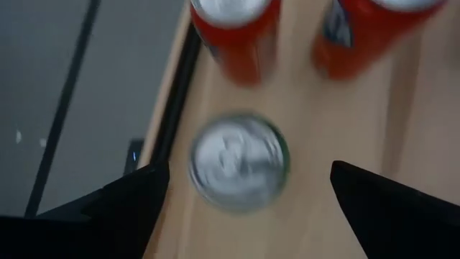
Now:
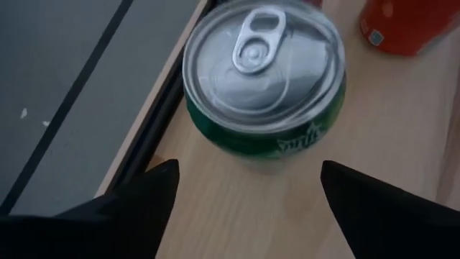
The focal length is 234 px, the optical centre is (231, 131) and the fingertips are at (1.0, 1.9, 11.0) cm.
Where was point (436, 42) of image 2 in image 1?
[370, 65]
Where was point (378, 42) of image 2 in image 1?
[325, 71]
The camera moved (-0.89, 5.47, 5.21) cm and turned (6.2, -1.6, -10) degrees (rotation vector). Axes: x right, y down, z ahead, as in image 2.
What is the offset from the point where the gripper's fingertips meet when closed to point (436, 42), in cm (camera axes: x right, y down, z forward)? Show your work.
Same point in image 1: (370, 65)
Lens distortion: small
Without the rotation = (370, 65) rotated by (-6.2, 1.6, 10) degrees = (383, 116)
Shift in y = 116 - 42 = 74 px
Pixels from centre = 116 - 131 = -15 px
Depth = (focal length * move down - pixels from centre * move ahead) / shift = (234 * 5.47 - (-15) * 5.21) / 74 = (1279.98 - (-78.15)) / 74 = 1358.13 / 74 = 18.4 cm
Right of the camera: about 16.4 cm
Down from the camera: about -7.1 cm
Offset = (right, down, depth) - fingertips = (16.4, -7.1, 18.4) - (1.0, 1.9, 11.0) = (15.4, -9.0, 7.4) cm
Between the fingers? no
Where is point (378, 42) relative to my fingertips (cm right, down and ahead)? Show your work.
Same point in image 1: (325, 71)
Lens distortion: small
Without the rotation = (325, 71) rotated by (-6.2, 1.6, 10) degrees = (338, 114)
Shift in y = 114 - 42 = 72 px
Pixels from centre = 114 - 131 = -17 px
Depth = (focal length * move down - pixels from centre * move ahead) / shift = (234 * 5.47 - (-17) * 5.21) / 72 = (1279.98 - (-88.57)) / 72 = 1368.55 / 72 = 19.0 cm
Right of the camera: about 12.1 cm
Down from the camera: about -7.4 cm
Offset = (right, down, depth) - fingertips = (12.1, -7.4, 19.0) - (1.0, 1.9, 11.0) = (11.1, -9.3, 8.0) cm
Between the fingers? no
